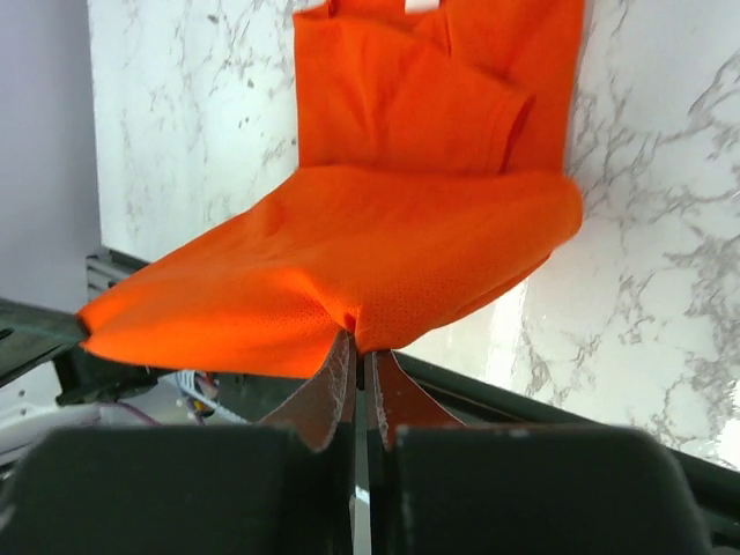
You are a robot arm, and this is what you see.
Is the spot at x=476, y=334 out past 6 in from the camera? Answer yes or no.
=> yes
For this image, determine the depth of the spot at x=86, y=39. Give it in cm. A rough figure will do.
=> 65 cm
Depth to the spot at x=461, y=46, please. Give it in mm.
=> 293 mm
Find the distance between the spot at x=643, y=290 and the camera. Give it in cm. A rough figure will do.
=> 26 cm
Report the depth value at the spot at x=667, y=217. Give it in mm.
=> 250 mm
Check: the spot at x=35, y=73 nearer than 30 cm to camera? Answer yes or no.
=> no
